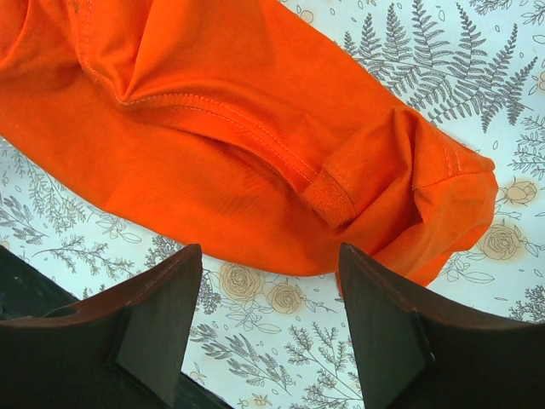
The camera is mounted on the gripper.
**How far must the jaws travel forward to reach the level of the orange cloth at x=213, y=123?**
0.118m.

**Verify: TCP axis passes within 0.02m of the orange cloth at x=213, y=123. Yes or no?**
No.

**Along the direction of approach, how far does the floral cloth at x=464, y=61 lie ahead of the tips?**
0.161m.

**For alignment with the floral cloth at x=464, y=61, would you move the gripper left or right?**
Right.

